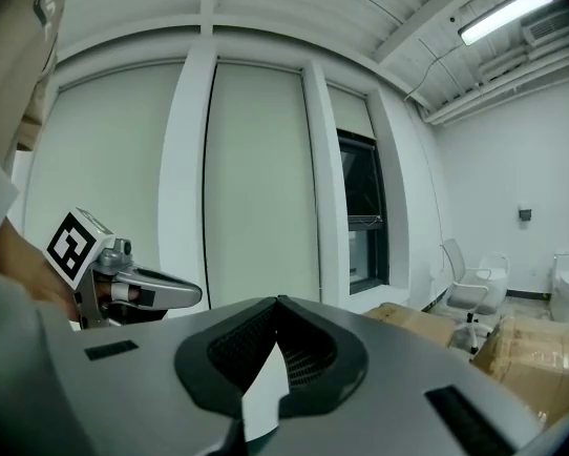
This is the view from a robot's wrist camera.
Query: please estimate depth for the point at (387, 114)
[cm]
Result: That's 126.1cm.
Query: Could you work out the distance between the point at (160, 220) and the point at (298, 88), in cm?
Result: 150.3cm
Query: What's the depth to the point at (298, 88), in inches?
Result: It's 44.4in away.
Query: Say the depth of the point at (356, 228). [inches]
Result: About 53.6in from the camera.
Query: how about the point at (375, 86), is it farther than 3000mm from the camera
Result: No
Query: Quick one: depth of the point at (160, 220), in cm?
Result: 67.2cm, roughly.
